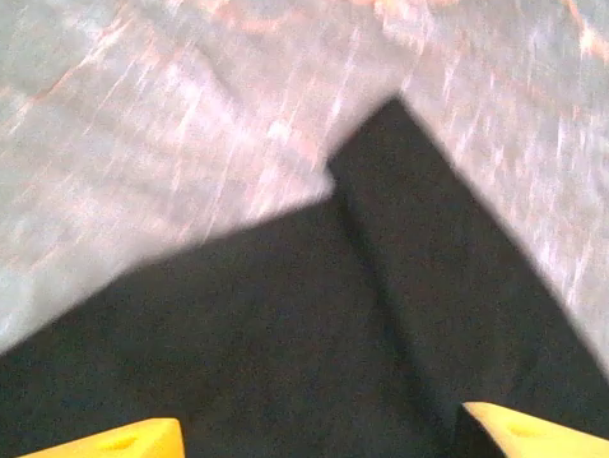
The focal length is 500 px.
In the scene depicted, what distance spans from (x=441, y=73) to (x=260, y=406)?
15.5 centimetres

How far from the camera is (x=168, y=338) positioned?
191 millimetres

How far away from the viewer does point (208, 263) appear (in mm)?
192

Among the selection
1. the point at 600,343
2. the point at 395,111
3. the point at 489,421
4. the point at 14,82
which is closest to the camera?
the point at 489,421

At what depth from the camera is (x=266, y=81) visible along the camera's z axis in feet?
0.639

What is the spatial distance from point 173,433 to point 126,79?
0.141 m

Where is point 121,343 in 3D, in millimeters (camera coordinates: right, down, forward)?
(-69, 43, 188)

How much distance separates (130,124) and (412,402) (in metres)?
0.159

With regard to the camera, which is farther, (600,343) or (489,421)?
(600,343)

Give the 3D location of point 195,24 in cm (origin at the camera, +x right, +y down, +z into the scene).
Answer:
(-4.1, -7.6, 18.9)

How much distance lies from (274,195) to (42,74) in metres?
0.093

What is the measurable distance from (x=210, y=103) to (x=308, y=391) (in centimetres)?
12.0

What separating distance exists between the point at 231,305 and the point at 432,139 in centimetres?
10.6

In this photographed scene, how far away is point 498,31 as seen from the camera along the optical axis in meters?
0.212

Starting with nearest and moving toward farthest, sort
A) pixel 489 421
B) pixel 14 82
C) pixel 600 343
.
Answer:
pixel 489 421 → pixel 14 82 → pixel 600 343

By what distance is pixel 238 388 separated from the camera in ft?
0.647

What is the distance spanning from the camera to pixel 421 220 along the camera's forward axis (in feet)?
0.685

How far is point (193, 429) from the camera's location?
0.194 meters

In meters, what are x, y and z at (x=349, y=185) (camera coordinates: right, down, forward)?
(0.018, -0.017, 0.202)

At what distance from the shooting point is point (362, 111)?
202 mm

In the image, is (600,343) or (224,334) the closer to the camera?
(224,334)

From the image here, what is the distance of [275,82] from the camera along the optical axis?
0.195 metres

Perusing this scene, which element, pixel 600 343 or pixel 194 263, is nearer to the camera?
pixel 194 263
